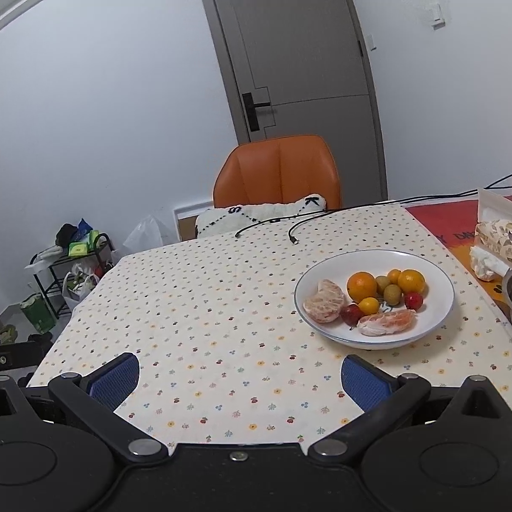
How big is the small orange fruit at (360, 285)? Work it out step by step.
Actual size ≈ 3.5 cm
Edges: (356, 272), (365, 298)
Size in pixels = sqrt((365 - 356)^2 + (298 - 272)^2) = 28 px
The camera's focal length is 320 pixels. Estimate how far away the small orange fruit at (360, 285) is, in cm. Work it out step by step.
Distance from the camera = focal length * actual size / size in pixels = 320 * 3.5 / 28 = 40.0 cm
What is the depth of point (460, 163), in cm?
95.7
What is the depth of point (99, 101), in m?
1.62
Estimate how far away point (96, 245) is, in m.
1.90
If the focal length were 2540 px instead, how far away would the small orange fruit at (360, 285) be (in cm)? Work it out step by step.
Distance from the camera = focal length * actual size / size in pixels = 2540 * 3.5 / 28 = 317.5 cm
